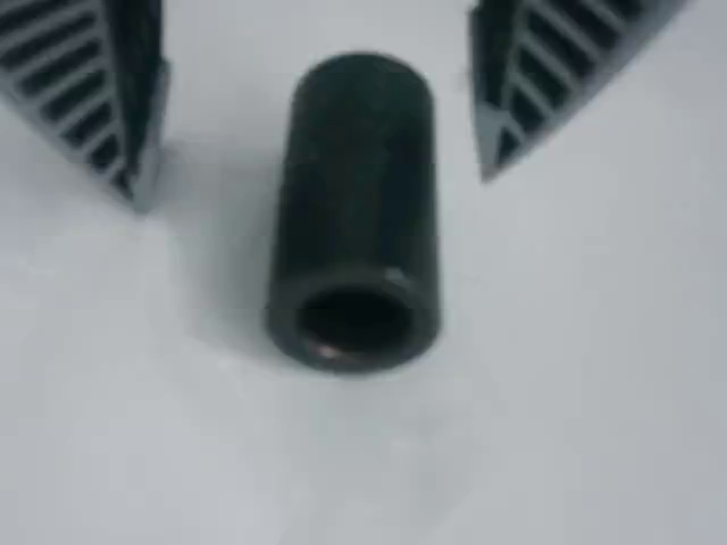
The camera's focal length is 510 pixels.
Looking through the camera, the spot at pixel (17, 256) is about 18.5 cm away.
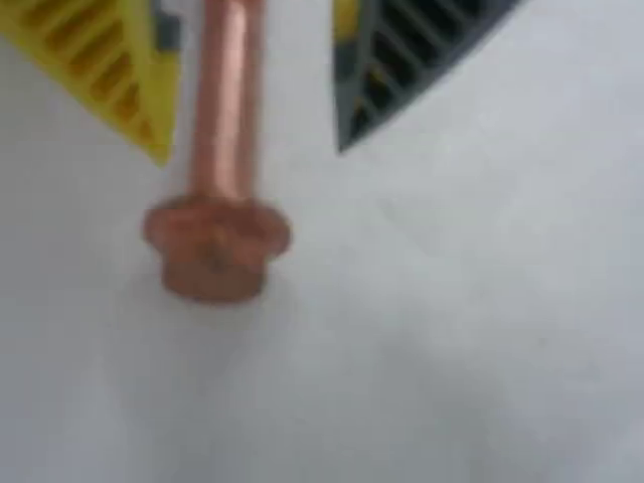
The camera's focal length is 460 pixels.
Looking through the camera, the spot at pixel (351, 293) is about 15.9 cm away.
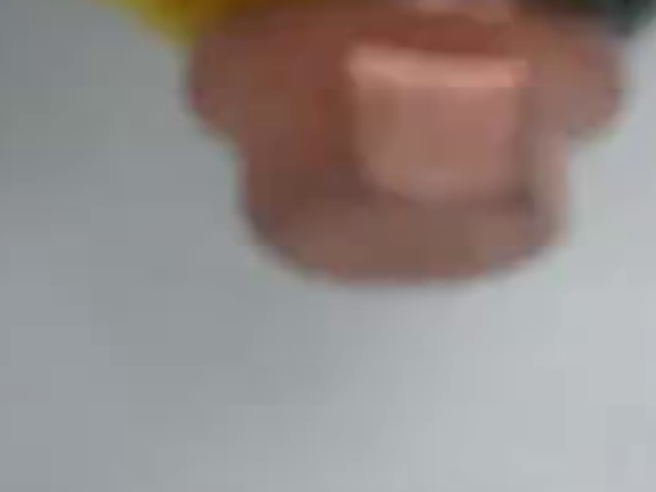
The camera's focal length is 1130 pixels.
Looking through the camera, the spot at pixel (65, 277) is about 17.9 cm away.
